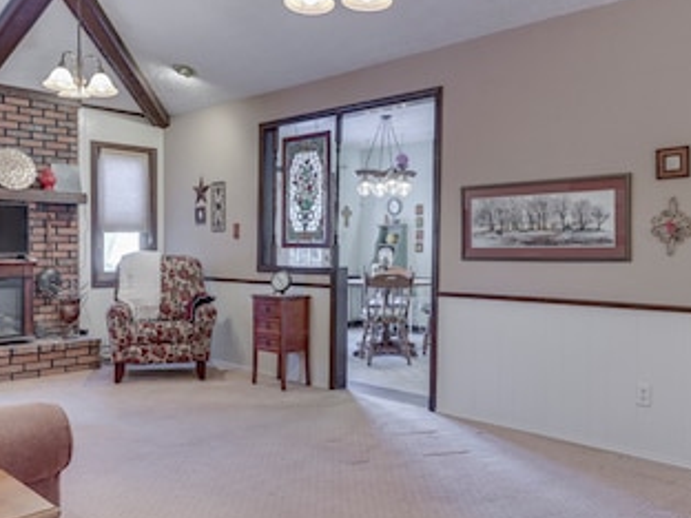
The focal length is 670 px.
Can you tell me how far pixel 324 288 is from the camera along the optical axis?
18.4ft

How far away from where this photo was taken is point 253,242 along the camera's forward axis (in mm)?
6300

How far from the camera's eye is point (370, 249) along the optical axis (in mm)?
10307

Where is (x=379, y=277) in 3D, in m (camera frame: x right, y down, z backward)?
(0.37, 0.20, -6.93)

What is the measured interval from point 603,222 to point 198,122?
175 inches

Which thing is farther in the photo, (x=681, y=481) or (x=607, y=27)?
(x=607, y=27)

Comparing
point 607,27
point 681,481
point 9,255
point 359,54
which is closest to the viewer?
point 681,481

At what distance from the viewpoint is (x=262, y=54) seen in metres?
5.50

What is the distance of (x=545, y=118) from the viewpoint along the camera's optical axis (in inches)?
162

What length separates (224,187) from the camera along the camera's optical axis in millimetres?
6601

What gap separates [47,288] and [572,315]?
15.9 feet

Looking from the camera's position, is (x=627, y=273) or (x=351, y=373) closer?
(x=627, y=273)

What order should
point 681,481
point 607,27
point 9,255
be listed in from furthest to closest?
point 9,255 → point 607,27 → point 681,481

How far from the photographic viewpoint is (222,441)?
395 cm

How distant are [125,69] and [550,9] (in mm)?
3789

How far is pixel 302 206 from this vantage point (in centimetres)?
604

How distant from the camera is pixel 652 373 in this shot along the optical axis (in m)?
3.58

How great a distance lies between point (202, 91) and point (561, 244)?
391 cm

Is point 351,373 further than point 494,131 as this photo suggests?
Yes

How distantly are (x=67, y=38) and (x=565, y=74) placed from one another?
13.2 ft

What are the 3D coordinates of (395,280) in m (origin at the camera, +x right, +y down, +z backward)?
(0.53, 0.22, -6.89)

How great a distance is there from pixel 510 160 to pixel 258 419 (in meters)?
2.37

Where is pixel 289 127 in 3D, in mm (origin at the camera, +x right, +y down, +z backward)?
(-486, -1168, -6142)
